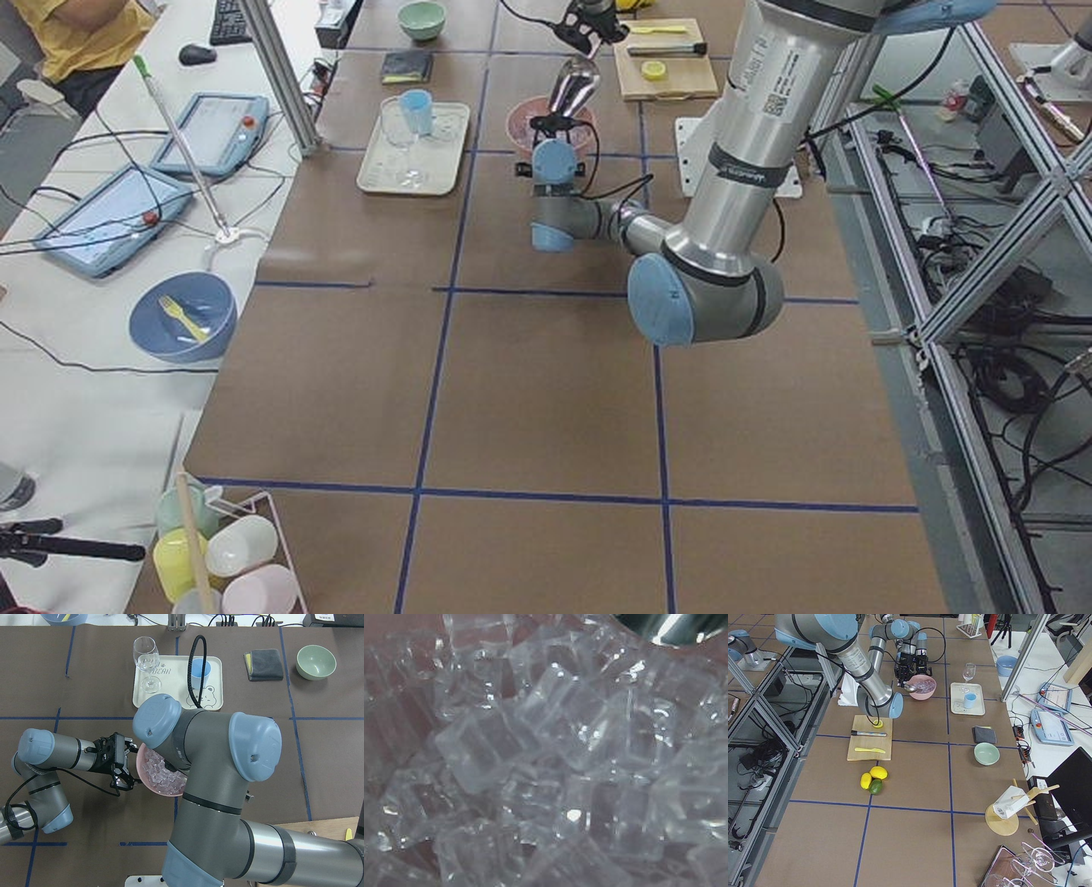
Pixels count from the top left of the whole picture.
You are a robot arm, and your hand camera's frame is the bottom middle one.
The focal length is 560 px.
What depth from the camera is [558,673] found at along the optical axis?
0.573 ft

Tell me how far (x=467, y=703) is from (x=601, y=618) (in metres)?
0.07

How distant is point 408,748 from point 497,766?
0.04 metres

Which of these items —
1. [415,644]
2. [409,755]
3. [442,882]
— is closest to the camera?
[442,882]

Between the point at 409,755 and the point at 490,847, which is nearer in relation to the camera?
the point at 490,847

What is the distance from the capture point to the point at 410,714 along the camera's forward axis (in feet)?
0.63

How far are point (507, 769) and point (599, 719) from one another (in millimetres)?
32

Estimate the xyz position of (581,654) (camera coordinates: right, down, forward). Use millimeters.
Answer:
(13, -35, 205)

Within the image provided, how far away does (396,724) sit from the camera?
18.9 centimetres

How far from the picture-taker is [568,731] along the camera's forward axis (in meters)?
0.17

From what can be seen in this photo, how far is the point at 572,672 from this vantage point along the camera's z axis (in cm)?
19.9

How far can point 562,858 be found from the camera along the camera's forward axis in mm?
154

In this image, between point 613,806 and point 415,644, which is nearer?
point 613,806

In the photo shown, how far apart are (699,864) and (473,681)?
3.96 inches

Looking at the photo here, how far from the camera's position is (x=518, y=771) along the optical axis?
173 mm

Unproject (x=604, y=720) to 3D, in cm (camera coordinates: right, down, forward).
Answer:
(1.8, -0.9, 17.3)

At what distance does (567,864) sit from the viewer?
0.502 ft

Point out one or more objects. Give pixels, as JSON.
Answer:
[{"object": "ice", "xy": [576, 818]}]
